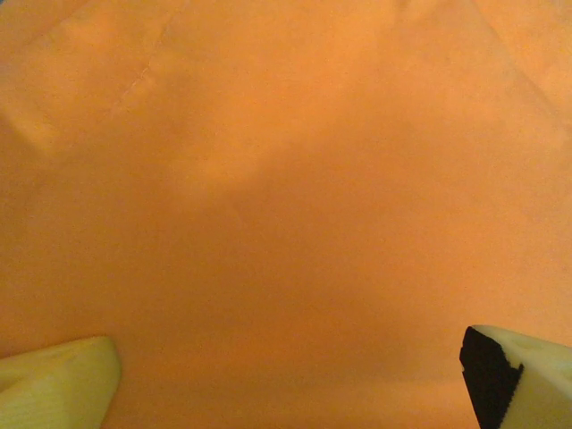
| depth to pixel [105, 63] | 4 in |
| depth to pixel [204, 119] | 4 in |
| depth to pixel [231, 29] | 4 in |
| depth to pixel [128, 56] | 4 in |
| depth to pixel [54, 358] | 3 in |
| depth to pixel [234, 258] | 4 in |
